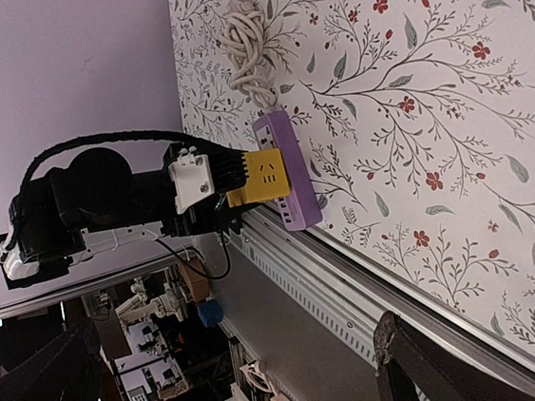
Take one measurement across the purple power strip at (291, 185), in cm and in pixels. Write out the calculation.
Real span ≈ 15.4 cm
Endpoints: (268, 113), (305, 228)
Span in pixels = √((305 − 268)² + (228 − 113)²) = 121 px
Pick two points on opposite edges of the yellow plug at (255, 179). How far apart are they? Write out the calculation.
Real span ≈ 5.8 cm
Endpoints: (252, 152), (259, 201)
Span in pixels = √((259 − 252)² + (201 − 152)²) = 49 px
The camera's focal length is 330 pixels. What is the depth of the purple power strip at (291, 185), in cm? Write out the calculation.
Distance from the camera = focal length × real span ÷ span in pixels = 330 × 15.4 ÷ 121 = 42.0 cm
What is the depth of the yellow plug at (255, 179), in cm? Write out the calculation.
Distance from the camera = focal length × real span ÷ span in pixels = 330 × 5.8 ÷ 49 = 39.1 cm
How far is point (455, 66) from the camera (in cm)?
21.0
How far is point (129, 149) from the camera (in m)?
0.800
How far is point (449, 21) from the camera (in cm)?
20.0
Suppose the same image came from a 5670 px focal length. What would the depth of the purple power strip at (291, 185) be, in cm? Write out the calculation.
Distance from the camera = focal length × real span ÷ span in pixels = 5670 × 15.4 ÷ 121 = 721.6 cm
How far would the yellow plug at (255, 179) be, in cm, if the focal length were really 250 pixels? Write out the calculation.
Distance from the camera = focal length × real span ÷ span in pixels = 250 × 5.8 ÷ 49 = 29.6 cm
